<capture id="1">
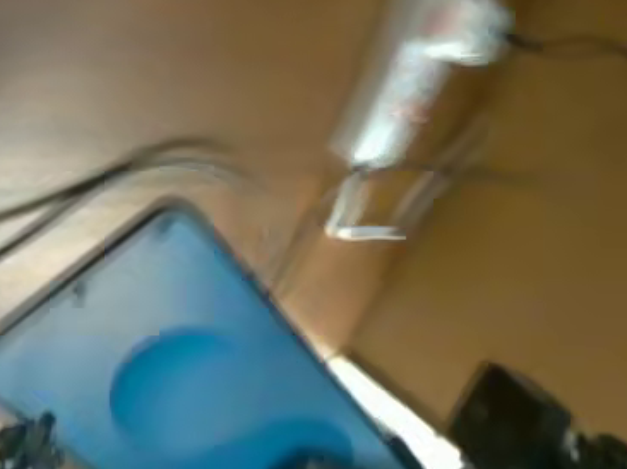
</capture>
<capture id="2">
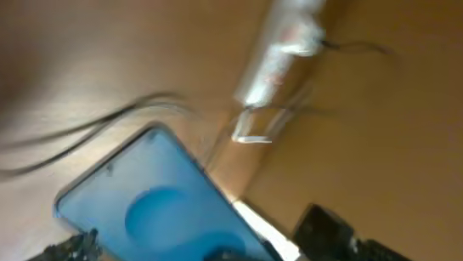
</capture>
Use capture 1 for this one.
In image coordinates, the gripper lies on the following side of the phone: right.
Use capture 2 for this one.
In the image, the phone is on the left.
